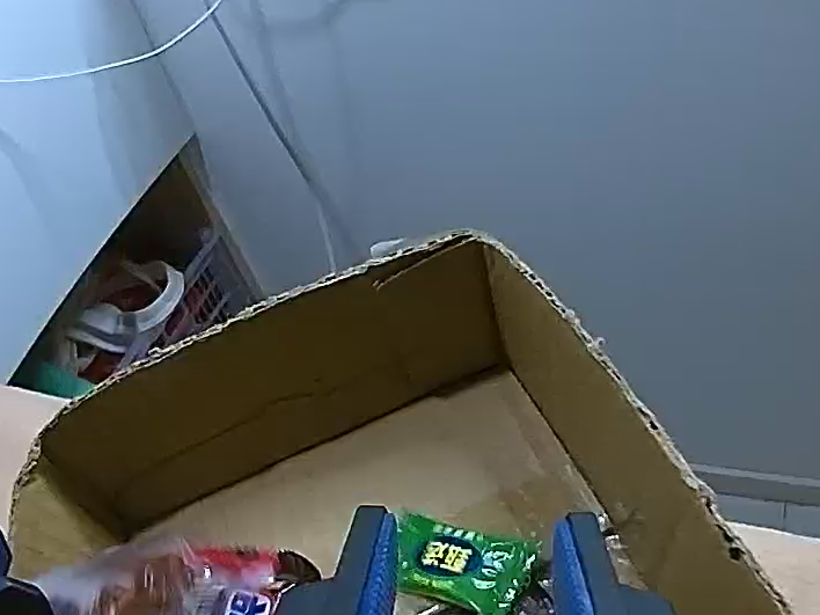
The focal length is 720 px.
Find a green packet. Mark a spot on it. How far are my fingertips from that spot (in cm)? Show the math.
Where the fingertips would meet: at (474, 546), depth ~ 12.9 cm
Green packet: at (466, 568), depth ~ 19.7 cm
Ahead = object depth - fingertip depth = 19.7 - 12.9 = 6.8 cm
Right of the fingertips ~ -0.2 cm
Down from the fingertips ~ 2.6 cm
Total distance = sqrt(ahead**2 + right**2 + down**2) = sqrt(6.8**2 + (-0.2)**2 + 2.6**2) = 7.3 cm
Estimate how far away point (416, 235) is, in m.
0.71
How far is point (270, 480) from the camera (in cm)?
23.8
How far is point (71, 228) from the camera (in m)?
0.56
